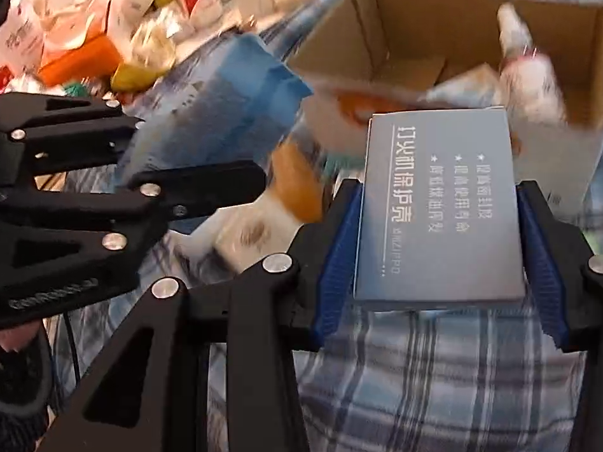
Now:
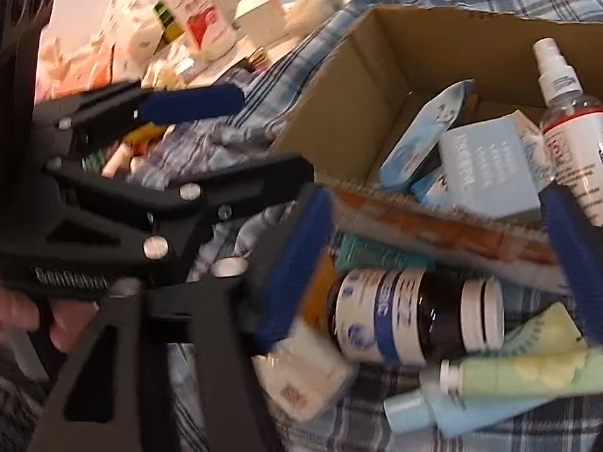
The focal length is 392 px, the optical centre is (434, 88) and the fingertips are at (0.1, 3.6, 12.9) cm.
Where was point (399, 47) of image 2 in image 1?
[385, 12]
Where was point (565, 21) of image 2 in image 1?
out of view
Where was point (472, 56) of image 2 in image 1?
[444, 26]
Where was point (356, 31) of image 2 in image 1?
out of view
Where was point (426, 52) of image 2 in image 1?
[407, 20]
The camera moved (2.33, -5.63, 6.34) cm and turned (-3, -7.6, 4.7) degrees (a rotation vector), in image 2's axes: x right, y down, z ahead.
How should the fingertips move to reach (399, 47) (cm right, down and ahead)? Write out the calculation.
Same point in image 1: (385, 12)
Lens distortion: small
Corrected for the turn = (385, 12) rotated by (3, 7.6, -4.7) degrees = (430, -7)
Disparity in y = -7 - 47 = -54 px
Pixels from centre = -7 - 88 = -95 px
Depth = (focal length * move down - pixels from centre * move ahead) / disparity = (392 * (-5.63) - (-95) * 6.34) / (-54) = (-2206.96 - (-602.3)) / (-54) = -1604.66 / (-54) = 29.7 cm
Right of the camera = (x - centre x) * depth / focal length = (399 - 434) * 29.7 / 392 = -2.7 cm
Down from the camera = (y - centre y) * depth / focal length = (47 - 88) * 29.7 / 392 = -3.1 cm
Offset = (right, down, depth) - fingertips = (-2.7, -3.1, 29.7) - (0.1, 3.6, 12.9) = (-2.8, -6.7, 16.8) cm
Between the fingers? no
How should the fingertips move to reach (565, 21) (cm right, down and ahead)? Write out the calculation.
Same point in image 1: out of view, so can't triangulate
Depth: about 21.6 cm
Right of the camera: about 7.6 cm
Down from the camera: about -3.8 cm
Offset = (right, down, depth) - fingertips = (7.6, -3.8, 21.6) - (0.1, 3.6, 12.9) = (7.5, -7.4, 8.7) cm
Between the fingers? no
